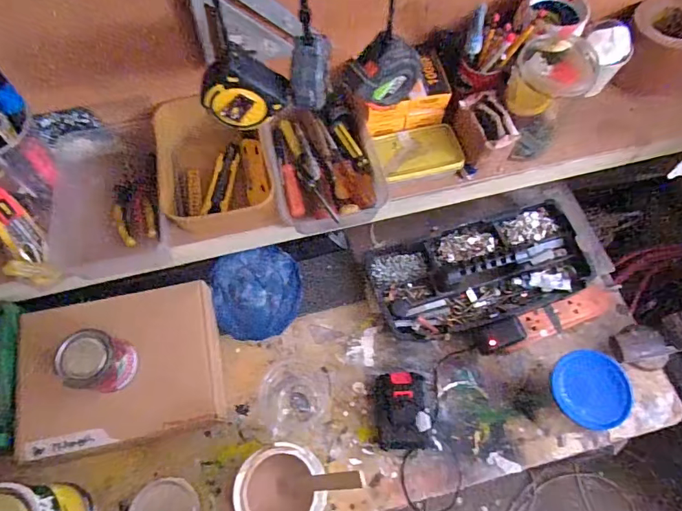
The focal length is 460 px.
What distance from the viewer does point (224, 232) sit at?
0.646m

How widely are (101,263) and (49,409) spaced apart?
0.216 meters

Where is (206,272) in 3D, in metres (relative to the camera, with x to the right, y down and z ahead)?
(-0.217, 0.028, 0.741)

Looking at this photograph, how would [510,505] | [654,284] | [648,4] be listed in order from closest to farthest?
[648,4] → [654,284] → [510,505]

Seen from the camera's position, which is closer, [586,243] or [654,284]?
[586,243]

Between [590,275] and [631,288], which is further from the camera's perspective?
[631,288]

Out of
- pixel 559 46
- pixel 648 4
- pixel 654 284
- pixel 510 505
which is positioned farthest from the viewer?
pixel 510 505

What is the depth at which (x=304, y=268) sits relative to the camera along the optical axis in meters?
0.770

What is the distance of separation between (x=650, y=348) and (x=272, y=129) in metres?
0.676

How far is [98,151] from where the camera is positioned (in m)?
0.697

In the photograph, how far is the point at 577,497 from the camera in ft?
4.019

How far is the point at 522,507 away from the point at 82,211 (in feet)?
4.131

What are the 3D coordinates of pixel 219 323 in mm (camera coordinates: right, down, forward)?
(-195, 109, 736)

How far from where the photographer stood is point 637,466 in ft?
4.024

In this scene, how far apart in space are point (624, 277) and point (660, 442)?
0.573 metres

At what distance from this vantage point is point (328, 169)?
68.3 cm

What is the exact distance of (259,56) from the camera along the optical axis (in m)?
0.627

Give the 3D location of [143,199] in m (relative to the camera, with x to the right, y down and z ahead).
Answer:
(-0.290, -0.082, 0.675)

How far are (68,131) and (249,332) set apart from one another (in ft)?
1.299

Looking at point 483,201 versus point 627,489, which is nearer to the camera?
point 483,201

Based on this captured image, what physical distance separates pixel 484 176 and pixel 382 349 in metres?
0.312

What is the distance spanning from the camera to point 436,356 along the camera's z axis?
724mm

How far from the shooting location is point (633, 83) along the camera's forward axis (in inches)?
30.64
